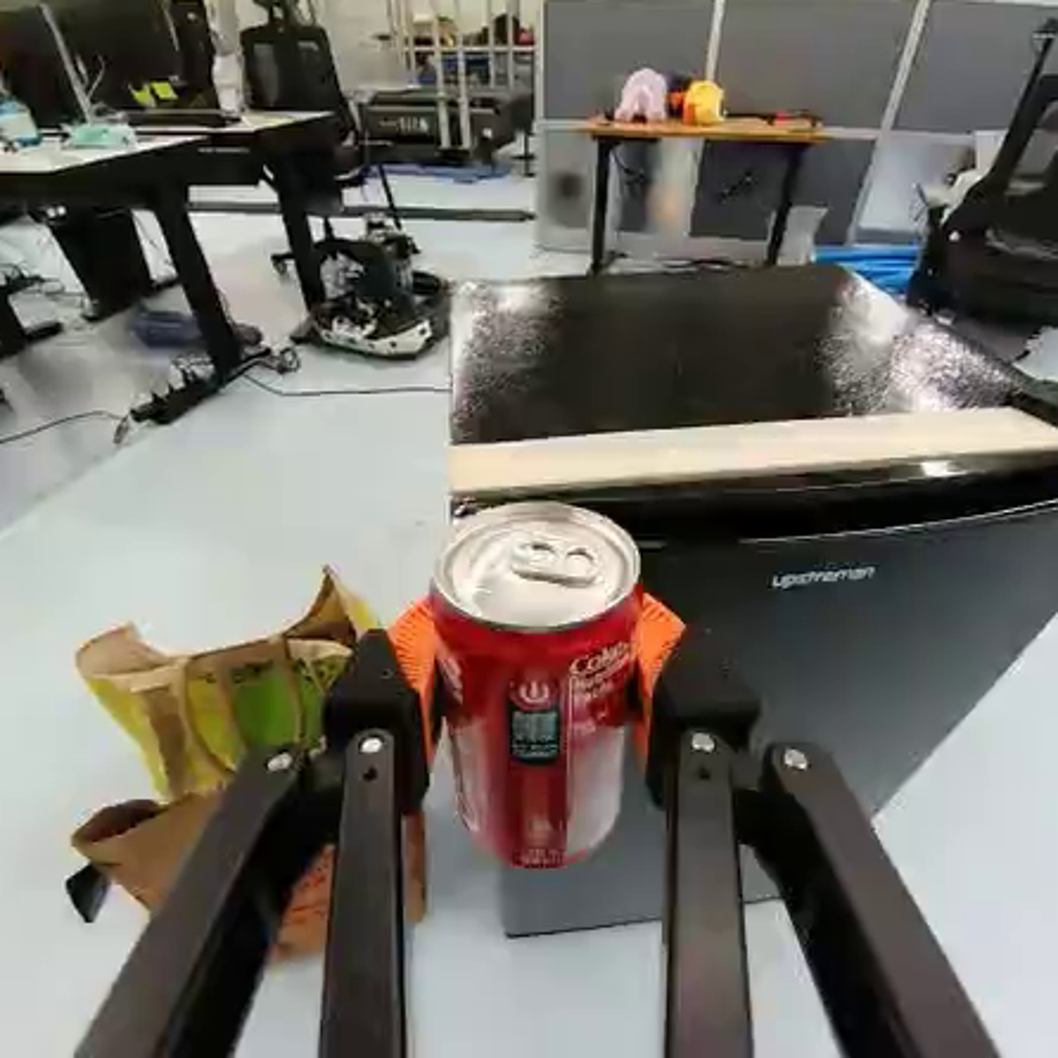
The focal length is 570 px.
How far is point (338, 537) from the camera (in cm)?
149.8
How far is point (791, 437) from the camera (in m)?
0.387
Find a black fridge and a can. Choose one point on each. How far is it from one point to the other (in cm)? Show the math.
Black fridge: pixel (871, 596), depth ≈ 39.7 cm
Can: pixel (534, 584), depth ≈ 15.2 cm
Offset in the image plane ≈ 23.9 cm
Depth offset = 39.7 − 15.2 = 24.5 cm
Distance = √(offset in the image plane² + depth offset²) = √(23.9² + 24.5²) = 34.2 cm
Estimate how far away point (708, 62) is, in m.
2.633
